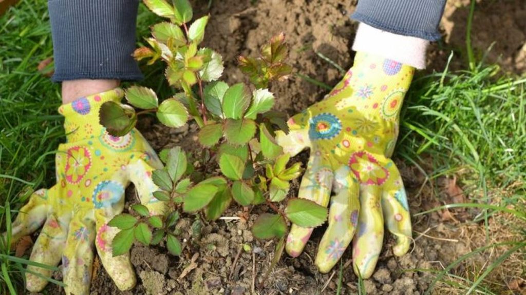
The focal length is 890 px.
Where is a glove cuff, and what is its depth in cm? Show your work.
Pixel: (391, 45)
Opposite edges: (356, 36), (425, 55)
Size in pixels = √((425 − 356)² + (55 − 36)²) = 72 px
Physical size ≈ 7.2 cm
Distance from the camera = focal length × physical size ÷ size in pixels = 890 × 7.2 ÷ 72 = 89.0 cm
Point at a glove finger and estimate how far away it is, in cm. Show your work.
Pixel: (339, 221)
Opposite edges: (325, 272), (348, 168)
Size in pixels = √((348 − 325)² + (272 − 168)²) = 107 px
Physical size ≈ 9.9 cm
Distance from the camera = focal length × physical size ÷ size in pixels = 890 × 9.9 ÷ 107 = 82.3 cm
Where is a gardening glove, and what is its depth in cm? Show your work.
Pixel: (354, 163)
Opposite edges: (355, 272), (362, 53)
Size in pixels = √((362 − 355)² + (272 − 53)²) = 219 px
Physical size ≈ 21.3 cm
Distance from the camera = focal length × physical size ÷ size in pixels = 890 × 21.3 ÷ 219 = 86.6 cm
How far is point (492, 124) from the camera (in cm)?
94.2
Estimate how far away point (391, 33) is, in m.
0.884
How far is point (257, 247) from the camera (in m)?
0.810
